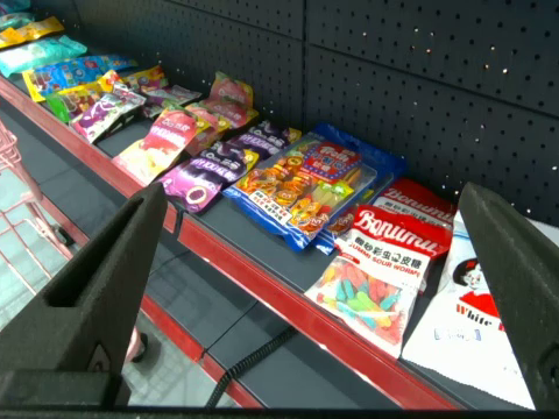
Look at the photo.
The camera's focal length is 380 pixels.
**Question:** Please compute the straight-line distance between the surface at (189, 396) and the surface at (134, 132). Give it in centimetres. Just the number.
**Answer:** 59.5

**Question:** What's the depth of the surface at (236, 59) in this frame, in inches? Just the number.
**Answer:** 29.9

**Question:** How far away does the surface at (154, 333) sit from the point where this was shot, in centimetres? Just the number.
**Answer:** 96.8

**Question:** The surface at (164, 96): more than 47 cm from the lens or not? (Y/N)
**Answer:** Y

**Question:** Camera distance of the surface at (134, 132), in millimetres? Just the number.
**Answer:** 752

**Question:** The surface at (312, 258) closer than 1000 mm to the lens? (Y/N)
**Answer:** Y

